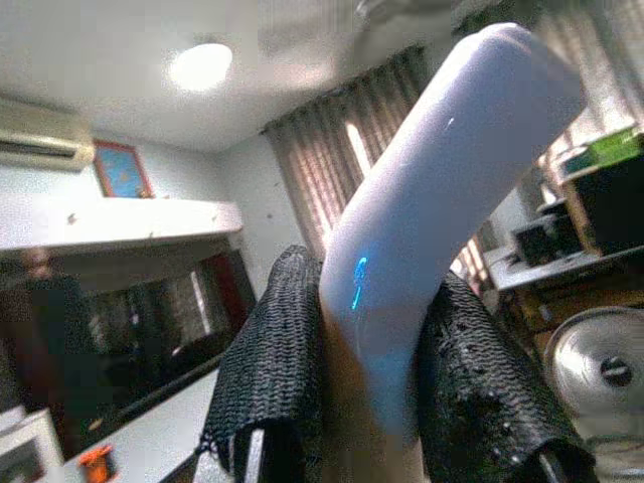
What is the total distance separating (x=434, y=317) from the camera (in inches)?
2.59

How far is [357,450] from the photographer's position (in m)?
0.076

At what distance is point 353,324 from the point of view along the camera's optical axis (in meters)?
0.068

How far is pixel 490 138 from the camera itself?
66 millimetres

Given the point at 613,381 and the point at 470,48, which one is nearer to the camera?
the point at 470,48

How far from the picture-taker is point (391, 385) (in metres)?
0.069

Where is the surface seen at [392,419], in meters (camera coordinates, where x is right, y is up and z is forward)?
(0.013, -0.032, 0.071)

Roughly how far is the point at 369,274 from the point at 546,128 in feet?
0.129

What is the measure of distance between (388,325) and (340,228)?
0.019 metres

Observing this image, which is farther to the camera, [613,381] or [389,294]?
[613,381]

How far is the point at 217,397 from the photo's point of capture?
58mm

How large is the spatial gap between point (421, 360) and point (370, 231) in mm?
22

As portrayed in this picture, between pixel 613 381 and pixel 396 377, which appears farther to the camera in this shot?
pixel 613 381

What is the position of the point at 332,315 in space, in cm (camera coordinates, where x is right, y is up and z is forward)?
(0.2, -1.3, 7.0)

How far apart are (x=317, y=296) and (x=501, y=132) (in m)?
0.042

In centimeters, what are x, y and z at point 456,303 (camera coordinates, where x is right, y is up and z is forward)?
(2.2, -1.1, 6.6)

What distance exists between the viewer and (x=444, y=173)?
0.066m

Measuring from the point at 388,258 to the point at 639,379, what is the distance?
1.379 m

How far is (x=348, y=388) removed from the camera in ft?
0.233

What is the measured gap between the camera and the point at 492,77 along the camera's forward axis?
6.6 centimetres

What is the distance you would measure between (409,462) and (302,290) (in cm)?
3.9
